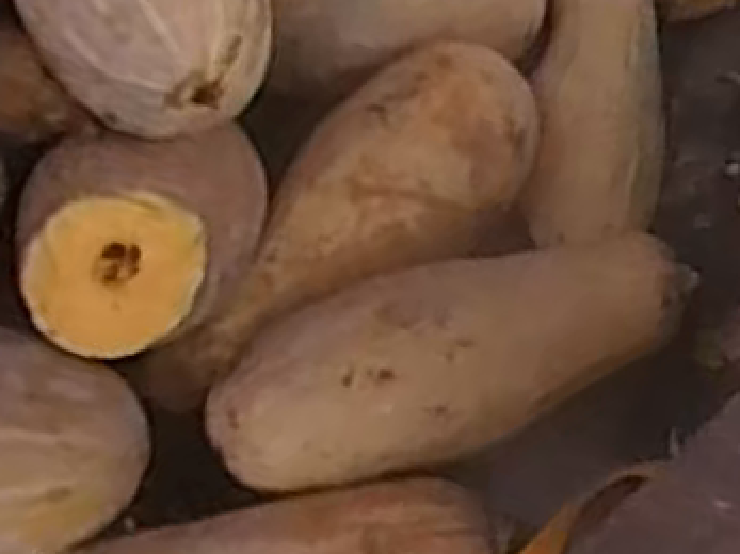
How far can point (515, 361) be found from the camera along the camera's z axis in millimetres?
828

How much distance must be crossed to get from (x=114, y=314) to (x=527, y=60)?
1.190 feet

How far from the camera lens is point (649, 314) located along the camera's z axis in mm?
847

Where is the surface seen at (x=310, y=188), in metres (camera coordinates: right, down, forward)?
(-0.035, -0.056, 0.892)

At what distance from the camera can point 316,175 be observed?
35.15 inches

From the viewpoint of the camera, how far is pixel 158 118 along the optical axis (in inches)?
29.42

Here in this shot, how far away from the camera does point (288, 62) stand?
3.145ft

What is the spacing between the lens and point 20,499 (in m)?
0.772

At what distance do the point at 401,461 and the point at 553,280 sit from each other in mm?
139

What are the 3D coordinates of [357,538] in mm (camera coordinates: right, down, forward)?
(-3, 142, 797)

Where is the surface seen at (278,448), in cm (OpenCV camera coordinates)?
(-4.7, 9.4, 81.1)

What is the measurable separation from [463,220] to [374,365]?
12.9cm

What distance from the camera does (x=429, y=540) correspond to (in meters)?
0.801

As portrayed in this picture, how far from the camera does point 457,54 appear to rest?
3.004ft

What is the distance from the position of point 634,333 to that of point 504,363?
0.087m

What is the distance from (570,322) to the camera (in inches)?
33.07
